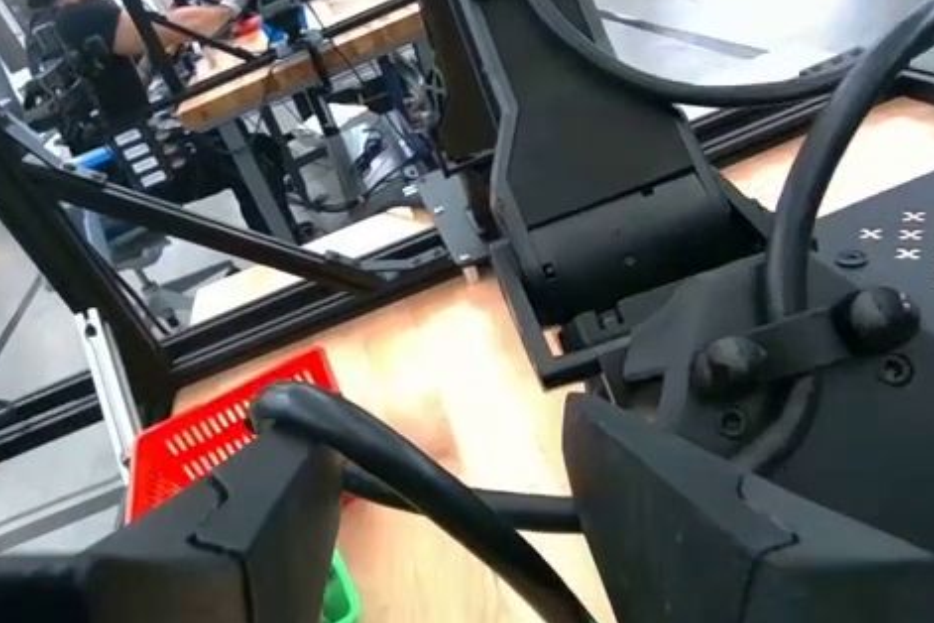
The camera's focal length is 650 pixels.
Prompt: How would the gripper need to translate, in its own coordinates, for its tips to touch the red basket seen at <201, 435>? (in centimetres) Positive means right and down and forward.
Response: (-15.8, 19.8, 31.8)

